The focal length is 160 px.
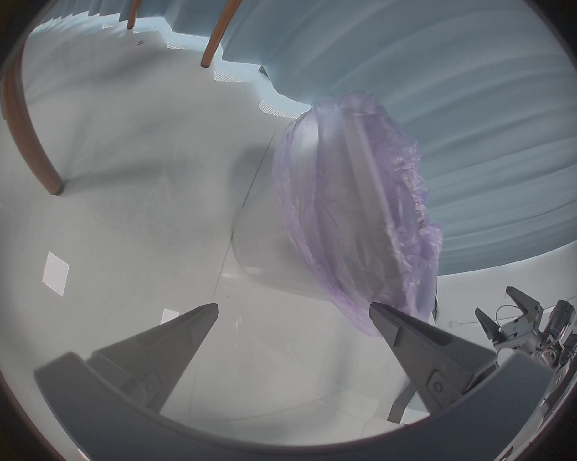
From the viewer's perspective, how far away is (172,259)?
0.660ft

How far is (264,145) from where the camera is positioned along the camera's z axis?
0.345 m

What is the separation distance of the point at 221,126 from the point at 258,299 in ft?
1.143

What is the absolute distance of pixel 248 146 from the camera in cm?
31.8

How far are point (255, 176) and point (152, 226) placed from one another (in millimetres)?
208

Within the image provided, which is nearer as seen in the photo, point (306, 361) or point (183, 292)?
point (183, 292)

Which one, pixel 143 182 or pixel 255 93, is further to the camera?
pixel 255 93

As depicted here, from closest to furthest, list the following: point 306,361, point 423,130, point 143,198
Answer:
point 143,198 → point 306,361 → point 423,130

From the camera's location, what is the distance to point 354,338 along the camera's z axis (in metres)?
0.447

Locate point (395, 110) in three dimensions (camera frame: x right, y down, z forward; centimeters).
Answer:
(32.3, -35.9, 35.8)

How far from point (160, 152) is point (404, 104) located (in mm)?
615

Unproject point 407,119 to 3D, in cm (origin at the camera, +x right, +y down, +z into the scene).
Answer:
(36.5, -34.0, 36.1)

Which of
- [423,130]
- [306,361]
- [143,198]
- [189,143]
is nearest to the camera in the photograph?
[143,198]

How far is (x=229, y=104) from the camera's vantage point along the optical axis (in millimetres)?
303

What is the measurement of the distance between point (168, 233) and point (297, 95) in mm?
484

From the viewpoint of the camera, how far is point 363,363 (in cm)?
45.0

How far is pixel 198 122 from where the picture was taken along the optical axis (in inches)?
9.93

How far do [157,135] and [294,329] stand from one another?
45.1 centimetres

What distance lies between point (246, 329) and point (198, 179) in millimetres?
268

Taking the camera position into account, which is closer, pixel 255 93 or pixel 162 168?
pixel 162 168

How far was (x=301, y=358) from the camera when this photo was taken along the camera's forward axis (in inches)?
12.01

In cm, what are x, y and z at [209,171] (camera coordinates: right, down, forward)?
(-13.9, -10.3, 25.9)

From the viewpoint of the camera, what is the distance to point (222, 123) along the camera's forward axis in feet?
0.936
